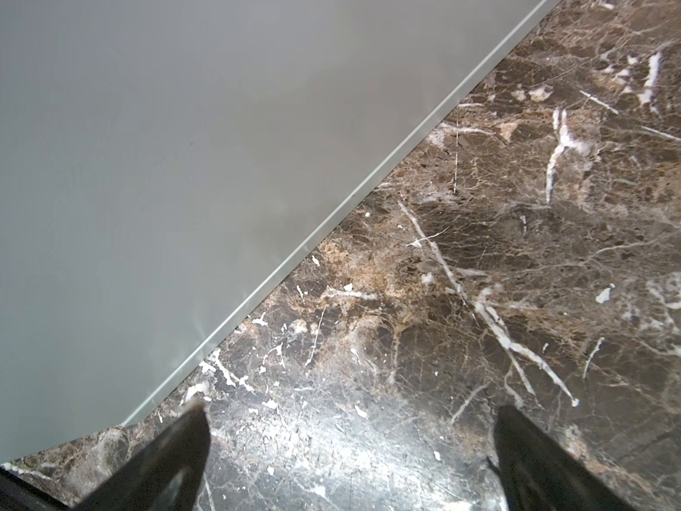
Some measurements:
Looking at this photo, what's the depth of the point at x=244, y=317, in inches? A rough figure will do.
Around 10 inches
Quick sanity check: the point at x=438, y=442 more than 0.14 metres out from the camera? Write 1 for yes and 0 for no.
1
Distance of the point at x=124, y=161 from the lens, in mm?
Around 123 millimetres
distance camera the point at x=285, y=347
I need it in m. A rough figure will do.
Around 0.24 metres
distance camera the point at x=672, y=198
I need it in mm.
Around 189 millimetres
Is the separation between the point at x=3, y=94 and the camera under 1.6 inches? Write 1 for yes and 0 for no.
0
